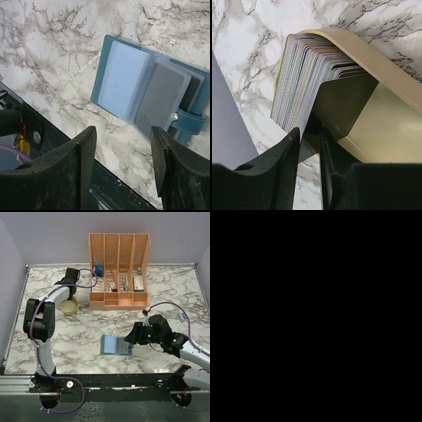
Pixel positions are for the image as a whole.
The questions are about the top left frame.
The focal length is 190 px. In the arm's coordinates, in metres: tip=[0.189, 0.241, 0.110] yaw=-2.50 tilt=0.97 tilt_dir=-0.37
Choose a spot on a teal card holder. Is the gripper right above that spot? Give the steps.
Teal card holder: pixel (105, 57)
Spot straight below the gripper: (164, 118)
Gap right in the image: about -0.099 m
Gap up in the image: about 0.074 m
Image right, in the arm's axes = (cos(yaw), sin(yaw)) = (cos(-2.50), sin(-2.50)) = (-0.801, -0.598)
Image up, in the arm's axes = (-sin(yaw), cos(yaw)) = (0.598, -0.801)
Move = gap right * image right + gap up * image up = -0.099 * (-0.801, -0.598) + 0.074 * (0.598, -0.801) = (0.124, 0.000) m
New position = tip + move = (0.189, 0.241) + (0.124, 0.000) = (0.313, 0.241) m
Length of the move = sqrt(0.124^2 + 0.000^2) = 0.124 m
Lined up (within 0.02 m)? 0.124 >= 0.02, so no
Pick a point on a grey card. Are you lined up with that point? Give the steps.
Grey card: pixel (165, 96)
Spot straight below the gripper: (164, 118)
Gap right in the image: about -0.005 m
Gap up in the image: about 0.022 m
Image right, in the arm's axes = (cos(yaw), sin(yaw)) = (cos(-2.50), sin(-2.50)) = (-0.801, -0.598)
Image up, in the arm's axes = (-sin(yaw), cos(yaw)) = (0.598, -0.801)
Move = gap right * image right + gap up * image up = -0.005 * (-0.801, -0.598) + 0.022 * (0.598, -0.801) = (0.017, -0.015) m
New position = tip + move = (0.189, 0.241) + (0.017, -0.015) = (0.206, 0.226) m
Length of the move = sqrt(0.017^2 + (-0.015)^2) = 0.023 m
Lined up (within 0.02 m)? 0.023 >= 0.02, so no
